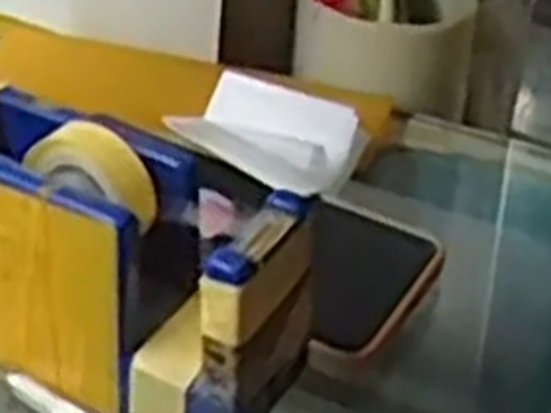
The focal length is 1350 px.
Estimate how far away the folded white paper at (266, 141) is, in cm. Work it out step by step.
Edge pixels: (164, 117), (350, 174)
Actual span ≈ 7.8 cm
Span in pixels = √((350 - 164)² + (174 - 117)²) = 195 px
Depth = focal length × actual span / span in pixels = 1350 × 7.8 / 195 = 54.0 cm
